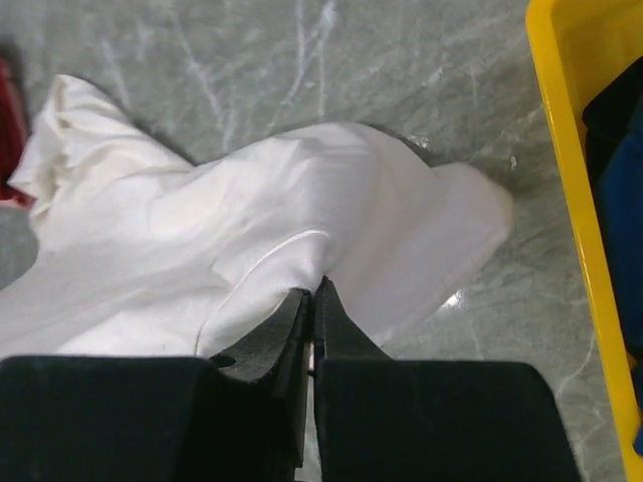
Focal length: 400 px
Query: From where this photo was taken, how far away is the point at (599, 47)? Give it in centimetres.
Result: ~24 cm.
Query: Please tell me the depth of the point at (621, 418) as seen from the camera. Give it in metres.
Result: ~0.22 m.
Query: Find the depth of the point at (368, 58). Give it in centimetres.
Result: ~31 cm.
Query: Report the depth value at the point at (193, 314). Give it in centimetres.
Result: ~35 cm.
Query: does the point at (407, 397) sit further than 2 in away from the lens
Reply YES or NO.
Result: NO.
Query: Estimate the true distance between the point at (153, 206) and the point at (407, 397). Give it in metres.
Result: ~0.43 m.
